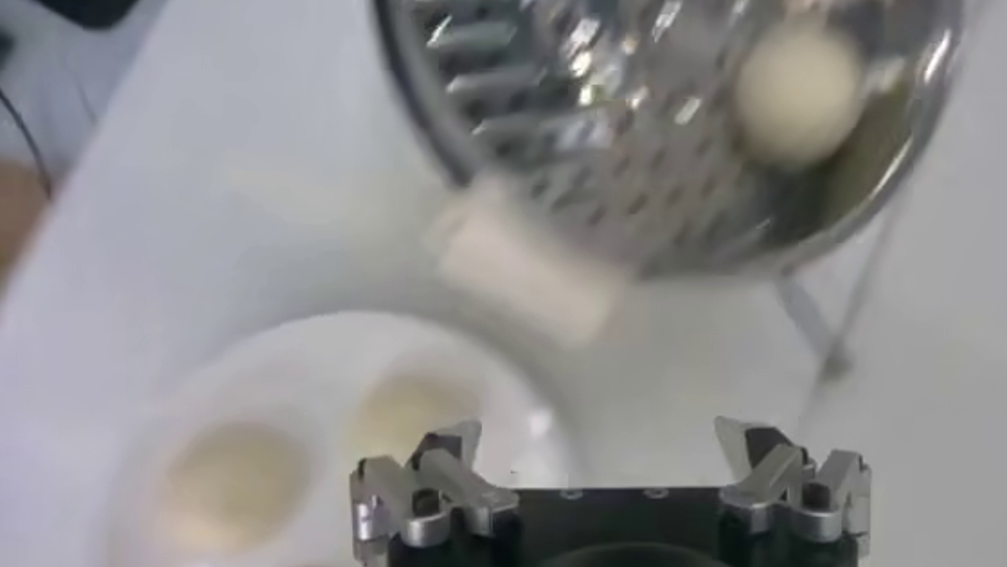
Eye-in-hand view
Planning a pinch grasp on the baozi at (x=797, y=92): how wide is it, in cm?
The breadth of the baozi at (x=797, y=92) is about 6.7 cm.
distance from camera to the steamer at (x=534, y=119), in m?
The steamer at (x=534, y=119) is at a depth of 0.305 m.
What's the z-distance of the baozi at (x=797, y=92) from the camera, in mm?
The baozi at (x=797, y=92) lies at roughly 316 mm from the camera.
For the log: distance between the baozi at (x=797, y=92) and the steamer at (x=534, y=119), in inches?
Between the baozi at (x=797, y=92) and the steamer at (x=534, y=119), the distance is 5.5 in.
